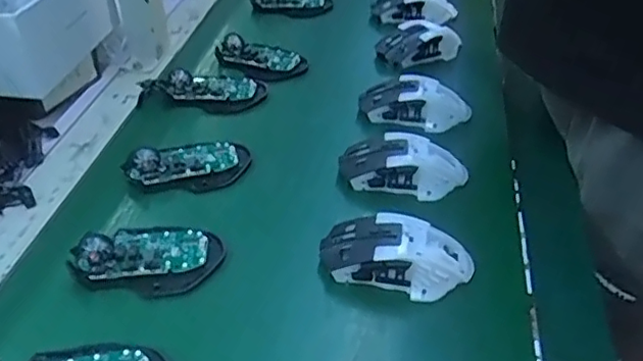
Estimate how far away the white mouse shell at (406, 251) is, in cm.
48.5
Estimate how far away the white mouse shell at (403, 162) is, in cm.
57.4
